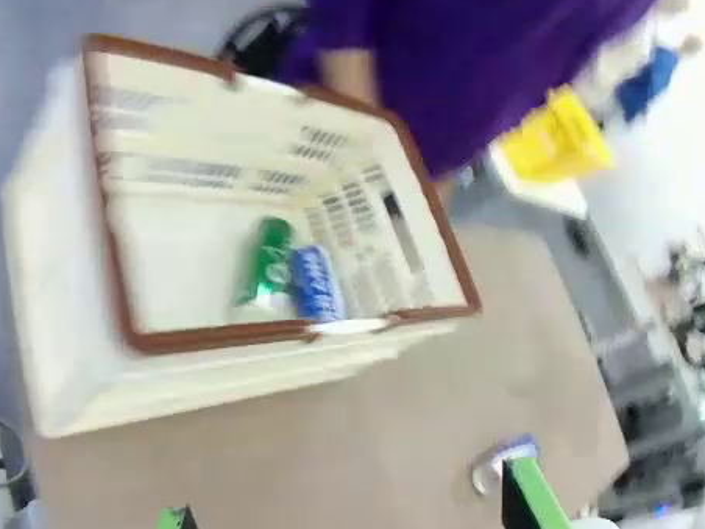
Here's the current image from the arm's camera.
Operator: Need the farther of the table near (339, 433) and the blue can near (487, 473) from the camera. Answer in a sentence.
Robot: I'd go with the blue can.
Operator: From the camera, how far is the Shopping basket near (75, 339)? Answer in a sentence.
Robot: The depth is 0.339 meters.
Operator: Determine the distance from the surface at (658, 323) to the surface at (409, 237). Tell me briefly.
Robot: Roughly 2.158 meters in a straight line.
